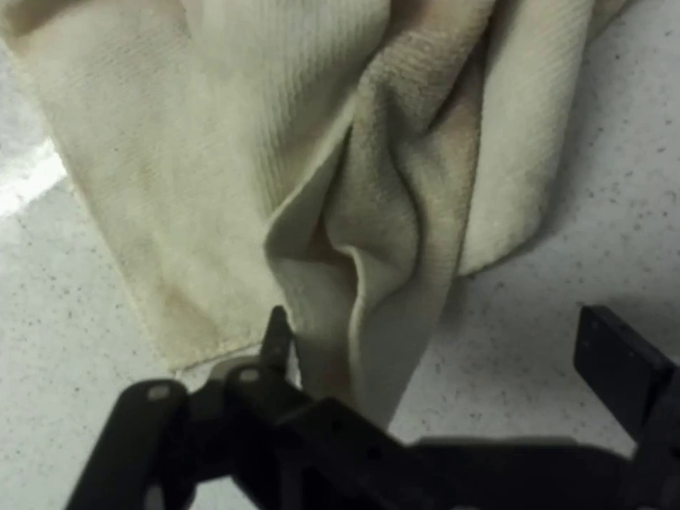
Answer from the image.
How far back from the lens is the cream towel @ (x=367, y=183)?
Around 14.6 centimetres.
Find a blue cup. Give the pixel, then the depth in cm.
I can't spot any blue cup.
